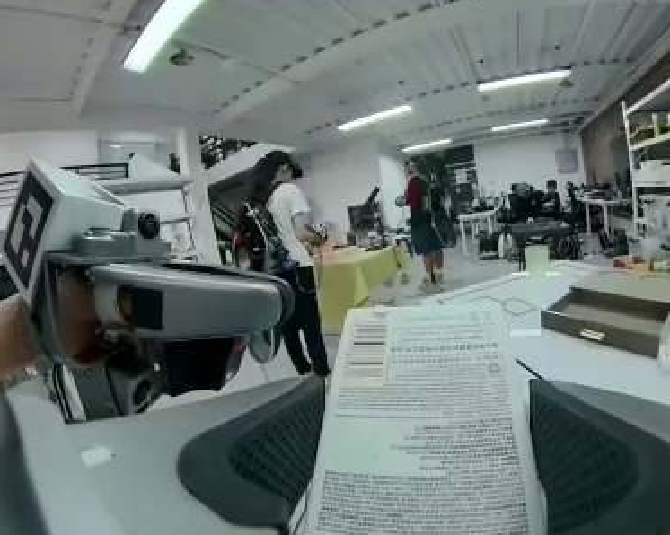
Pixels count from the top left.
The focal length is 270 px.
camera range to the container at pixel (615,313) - 1.2 feet
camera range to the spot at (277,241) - 5.1 feet
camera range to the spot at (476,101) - 12.6 feet
